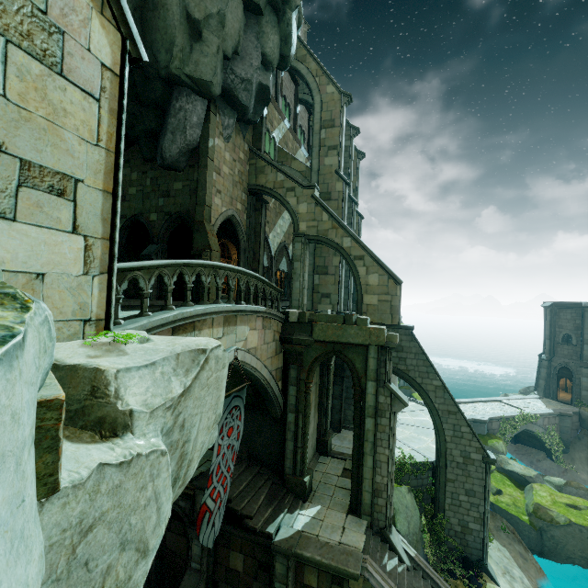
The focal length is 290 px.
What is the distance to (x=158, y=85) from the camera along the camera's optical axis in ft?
46.3

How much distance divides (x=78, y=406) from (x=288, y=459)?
1201cm

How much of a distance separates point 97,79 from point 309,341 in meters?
10.5

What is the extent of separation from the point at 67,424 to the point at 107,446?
52cm

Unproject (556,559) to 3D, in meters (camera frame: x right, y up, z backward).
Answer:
(14.14, -14.29, -15.85)

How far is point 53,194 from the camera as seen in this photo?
4016mm

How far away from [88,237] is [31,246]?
2.54ft

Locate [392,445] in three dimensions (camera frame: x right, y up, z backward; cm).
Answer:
(397, -607, -1181)

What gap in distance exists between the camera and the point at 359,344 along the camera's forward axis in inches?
476

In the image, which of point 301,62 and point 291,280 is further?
point 301,62

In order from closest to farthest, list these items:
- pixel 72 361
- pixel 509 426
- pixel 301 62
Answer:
1. pixel 72 361
2. pixel 301 62
3. pixel 509 426

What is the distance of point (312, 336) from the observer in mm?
12758

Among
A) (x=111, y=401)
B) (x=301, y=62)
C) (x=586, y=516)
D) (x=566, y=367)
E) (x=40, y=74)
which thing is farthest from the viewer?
(x=566, y=367)

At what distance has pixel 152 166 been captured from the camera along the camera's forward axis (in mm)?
16406

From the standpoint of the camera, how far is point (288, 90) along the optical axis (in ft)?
84.1

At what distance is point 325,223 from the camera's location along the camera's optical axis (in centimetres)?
1698

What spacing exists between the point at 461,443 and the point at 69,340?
16.6 meters

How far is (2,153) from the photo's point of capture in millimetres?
3488

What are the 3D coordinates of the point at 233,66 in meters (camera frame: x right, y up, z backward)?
(-3.09, 11.66, -15.08)

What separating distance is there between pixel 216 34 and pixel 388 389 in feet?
59.0

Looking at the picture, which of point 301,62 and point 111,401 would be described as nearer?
point 111,401

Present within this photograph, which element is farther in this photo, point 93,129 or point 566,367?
point 566,367

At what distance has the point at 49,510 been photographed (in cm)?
212
